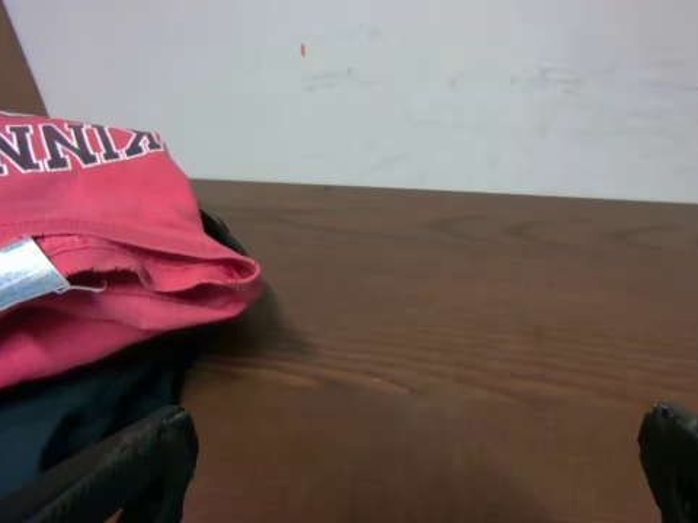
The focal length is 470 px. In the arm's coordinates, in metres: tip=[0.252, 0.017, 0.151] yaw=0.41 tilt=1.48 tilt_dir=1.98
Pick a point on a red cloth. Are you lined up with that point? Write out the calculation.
Red cloth: at (105, 211)
Spot straight below the gripper: below the image
Offset right in the image ≈ -0.161 m
Offset up in the image ≈ 0.156 m
Image right, in the arm's axes = (cos(yaw), sin(yaw)) = (cos(0.41), sin(0.41)) = (0.917, 0.399)
Image up, in the arm's axes = (-sin(yaw), cos(yaw)) = (-0.399, 0.917)
Move = offset right * image right + offset up * image up = -0.161 * (0.917, 0.399) + 0.156 * (-0.399, 0.917) = (-0.210, 0.079) m
New position = tip + move = (0.252, 0.017) + (-0.210, 0.079) = (0.042, 0.096) m
Distance to move = sqrt((-0.210)^2 + 0.079^2) = 0.224 m
Lined up (within 0.02 m)? 0.224 >= 0.02, so no
